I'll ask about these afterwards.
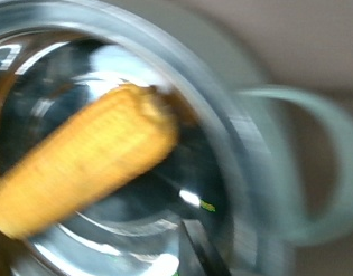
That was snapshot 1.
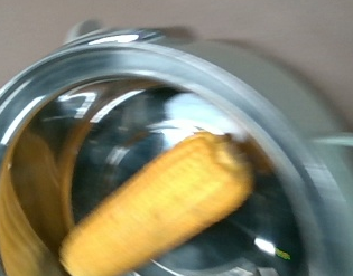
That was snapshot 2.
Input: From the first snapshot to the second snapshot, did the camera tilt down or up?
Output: up
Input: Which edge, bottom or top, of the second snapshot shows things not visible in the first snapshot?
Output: top
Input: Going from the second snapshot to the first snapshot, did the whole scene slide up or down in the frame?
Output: up
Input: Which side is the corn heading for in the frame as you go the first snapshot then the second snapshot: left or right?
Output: right
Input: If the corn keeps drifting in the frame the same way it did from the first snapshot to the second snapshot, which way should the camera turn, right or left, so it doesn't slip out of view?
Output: right
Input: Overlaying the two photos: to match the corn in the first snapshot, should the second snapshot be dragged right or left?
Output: left
